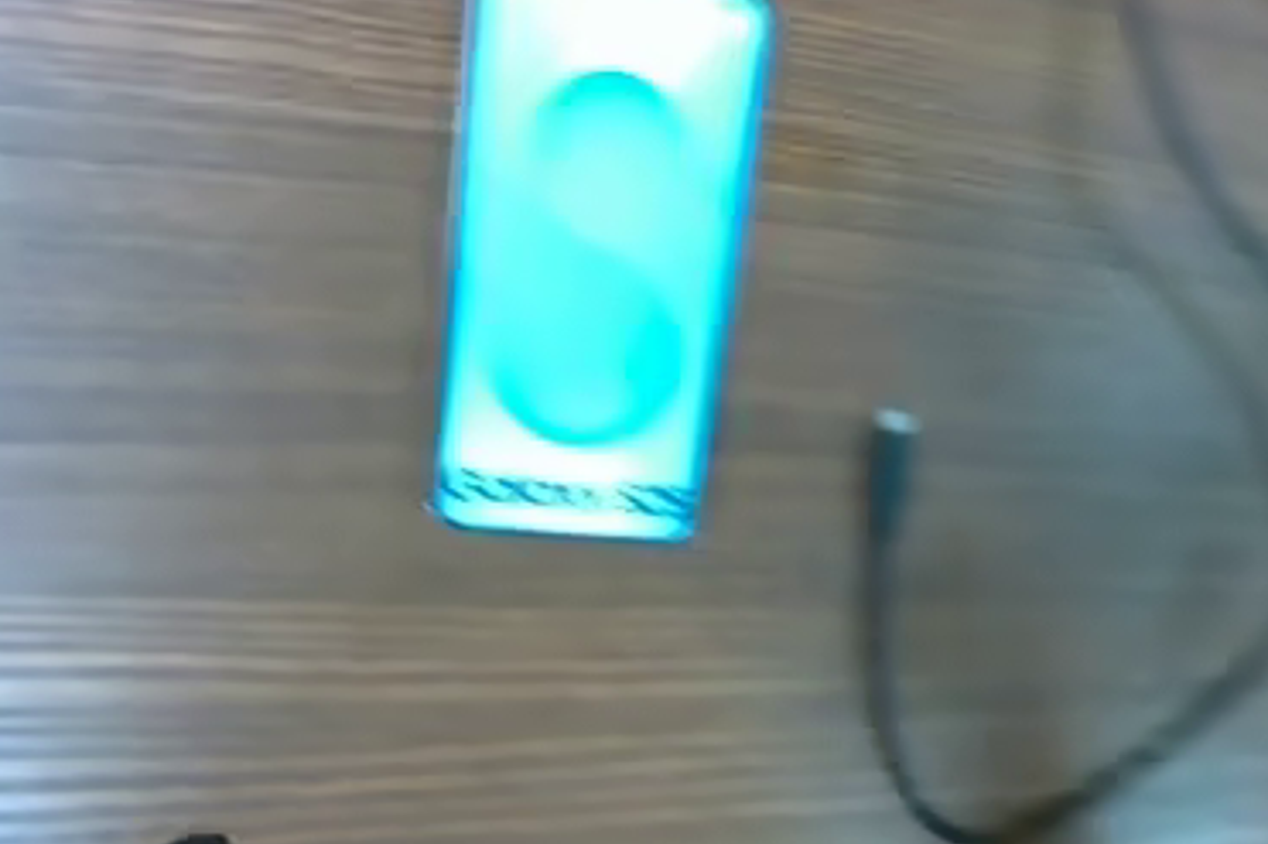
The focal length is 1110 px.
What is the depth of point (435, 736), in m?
0.312
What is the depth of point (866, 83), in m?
0.298
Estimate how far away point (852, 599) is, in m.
0.342
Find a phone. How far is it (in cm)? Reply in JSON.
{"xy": [620, 42], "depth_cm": 26.9}
